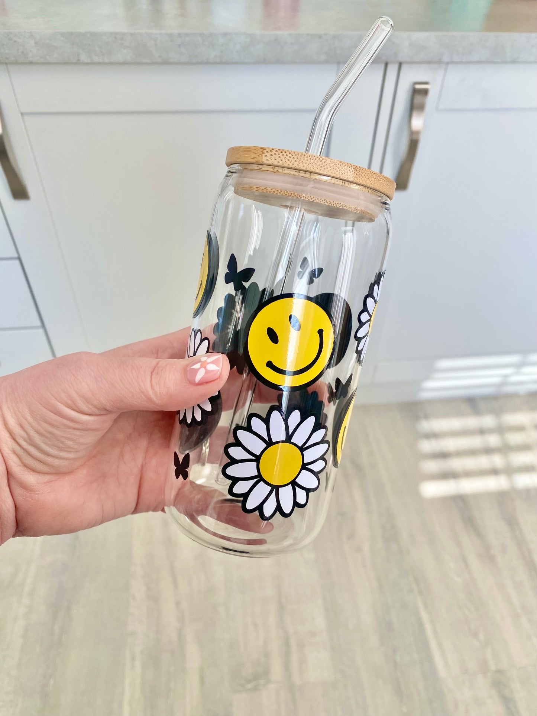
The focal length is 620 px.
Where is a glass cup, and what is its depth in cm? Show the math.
Pixel: (278, 344)
Endpoints: (240, 553), (315, 155)
Size in pixels = √((315 − 240)² + (553 − 155)²) = 405 px
Real size ≈ 16.2 cm
Depth = focal length × real size ÷ size in pixels = 620 × 16.2 ÷ 405 = 24.8 cm
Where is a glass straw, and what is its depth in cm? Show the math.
Pixel: (316, 145)
Endpoints: (215, 478), (384, 16)
Size in pixels = √((384 − 215)² + (478 − 16)²) = 492 px
Real size ≈ 19.0 cm
Depth = focal length × real size ÷ size in pixels = 620 × 19.0 ÷ 492 = 23.9 cm
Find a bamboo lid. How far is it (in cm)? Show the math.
Pixel: (311, 167)
Endpoints: (228, 149), (394, 184)
Size in pixels = √((394 − 228)² + (184 − 149)²) = 170 px
Real size ≈ 6.1 cm
Depth = focal length × real size ÷ size in pixels = 620 × 6.1 ÷ 170 = 22.2 cm
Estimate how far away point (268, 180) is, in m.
0.234
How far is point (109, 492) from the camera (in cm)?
34.0
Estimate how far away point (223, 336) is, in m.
0.254
